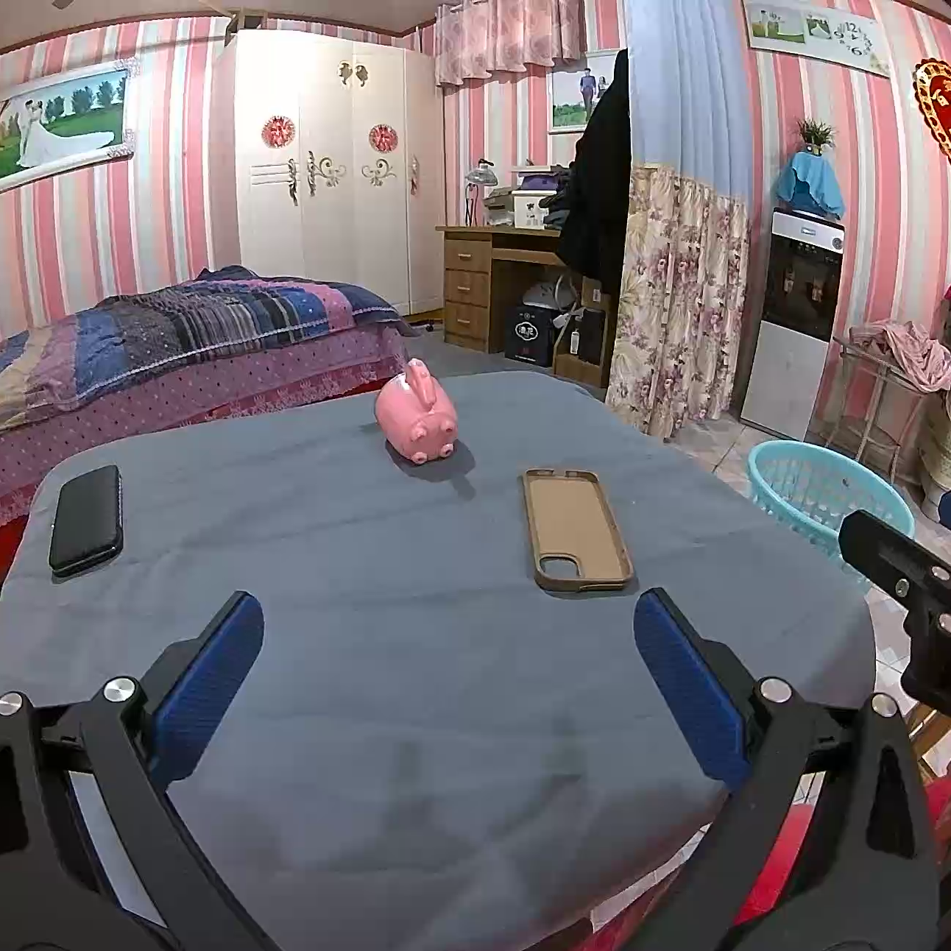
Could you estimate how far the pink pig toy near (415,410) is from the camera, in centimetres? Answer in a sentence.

The pink pig toy near (415,410) appears at a camera distance of 43.1 cm.

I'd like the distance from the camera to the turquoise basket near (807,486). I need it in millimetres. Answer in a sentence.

The turquoise basket near (807,486) lies at roughly 501 mm from the camera.

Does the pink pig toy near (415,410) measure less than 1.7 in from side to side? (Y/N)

N

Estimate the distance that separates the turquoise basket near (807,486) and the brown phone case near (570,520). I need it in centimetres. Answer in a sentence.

The distance separating the turquoise basket near (807,486) and the brown phone case near (570,520) is roughly 43.5 cm.

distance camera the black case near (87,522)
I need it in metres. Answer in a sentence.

From where the picture was taken, the black case near (87,522) is about 0.328 m away.

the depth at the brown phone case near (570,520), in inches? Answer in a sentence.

Along the camera's viewing axis, the brown phone case near (570,520) is 14.6 in out.

